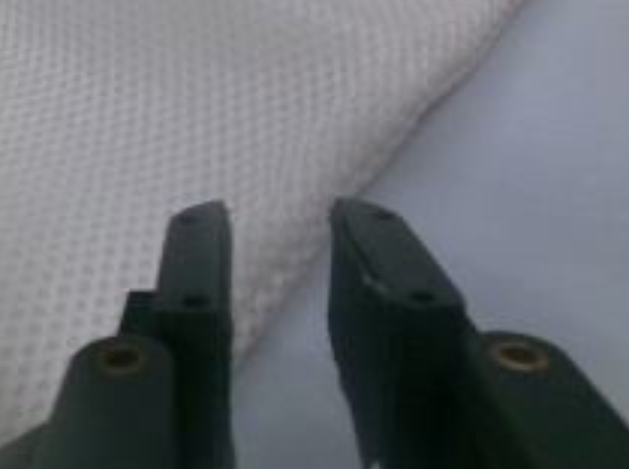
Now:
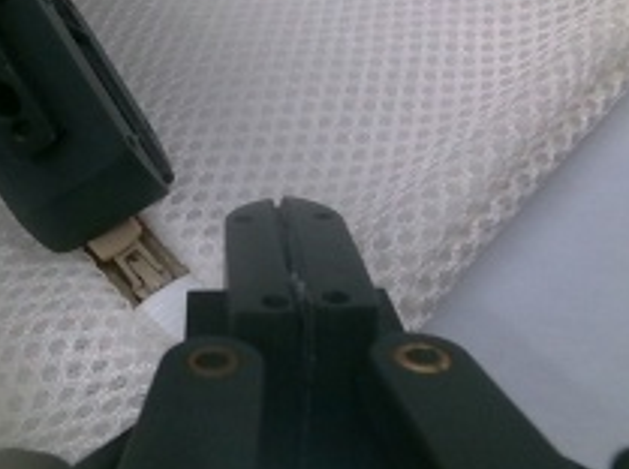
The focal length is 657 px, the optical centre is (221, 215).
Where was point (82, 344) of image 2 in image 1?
moved
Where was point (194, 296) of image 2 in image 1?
on the gripper
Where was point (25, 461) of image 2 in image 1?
on the gripper
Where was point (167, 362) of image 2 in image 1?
on the gripper
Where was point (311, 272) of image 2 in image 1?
on the gripper
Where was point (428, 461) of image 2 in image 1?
on the gripper
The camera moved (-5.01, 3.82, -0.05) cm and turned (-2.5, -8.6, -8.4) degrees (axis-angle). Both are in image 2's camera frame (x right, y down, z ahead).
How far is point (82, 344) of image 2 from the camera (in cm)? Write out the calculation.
Match in image 1: it moved, so can't triangulate
Depth by eye ≈ 9.6 cm
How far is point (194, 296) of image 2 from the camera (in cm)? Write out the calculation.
Match in image 1: it moves with the camera, so can't triangulate
Depth by eye ≈ 8.4 cm
